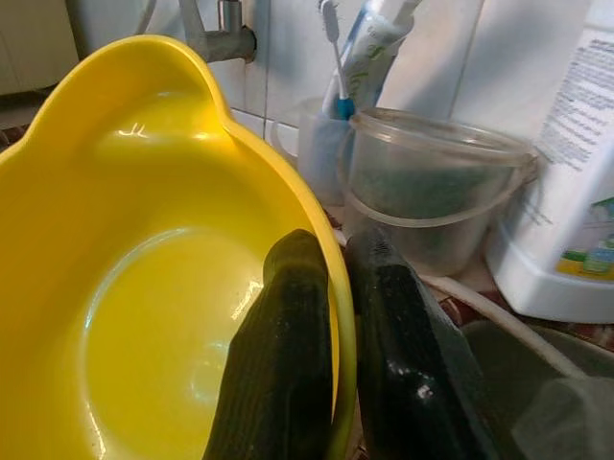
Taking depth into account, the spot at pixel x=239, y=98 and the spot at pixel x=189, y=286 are 33.7 cm apart.
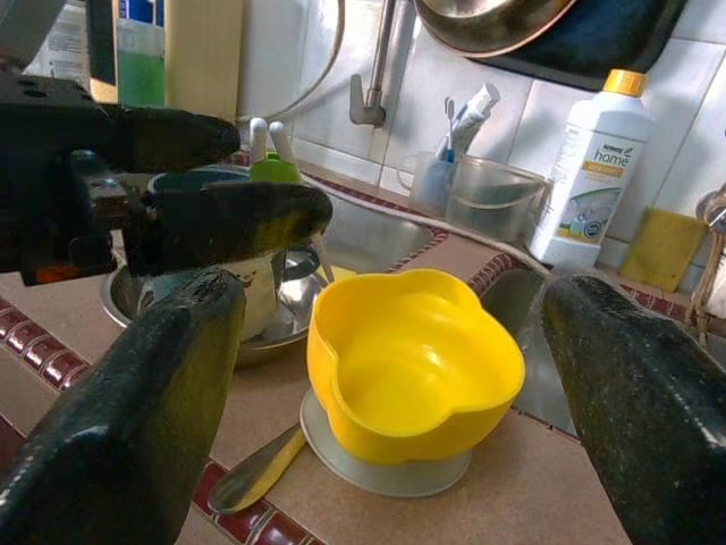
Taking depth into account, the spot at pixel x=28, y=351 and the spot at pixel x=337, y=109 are 59.7 cm apart.
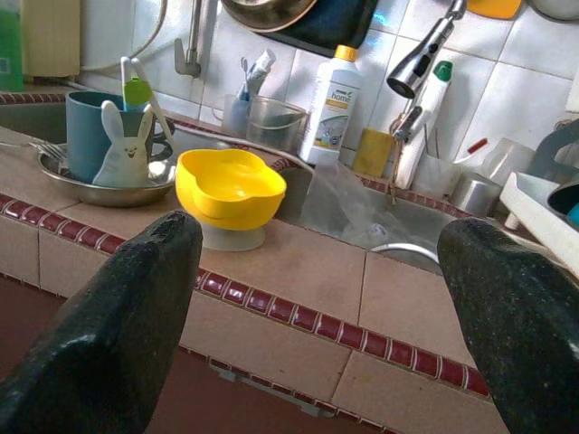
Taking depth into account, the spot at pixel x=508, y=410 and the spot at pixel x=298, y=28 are 75.0 cm apart.
